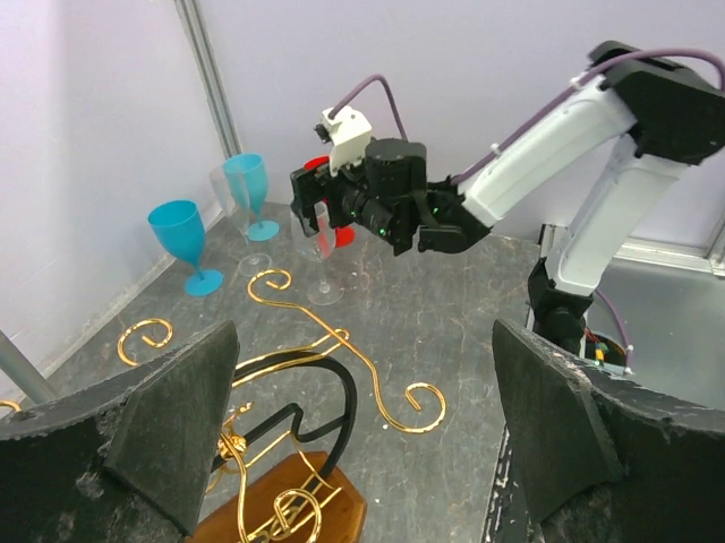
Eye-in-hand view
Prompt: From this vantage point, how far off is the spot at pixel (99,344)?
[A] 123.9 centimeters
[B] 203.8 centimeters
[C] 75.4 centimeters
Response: C

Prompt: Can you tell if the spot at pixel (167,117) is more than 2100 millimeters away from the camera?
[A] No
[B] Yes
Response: A

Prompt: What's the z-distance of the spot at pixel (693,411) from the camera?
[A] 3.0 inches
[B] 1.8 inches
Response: A

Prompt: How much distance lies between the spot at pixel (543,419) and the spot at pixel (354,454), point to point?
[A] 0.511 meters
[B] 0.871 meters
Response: A

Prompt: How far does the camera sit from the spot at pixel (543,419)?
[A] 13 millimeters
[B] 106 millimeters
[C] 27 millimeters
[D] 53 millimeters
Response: B

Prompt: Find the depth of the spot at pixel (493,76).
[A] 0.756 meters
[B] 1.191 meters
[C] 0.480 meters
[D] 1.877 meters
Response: A

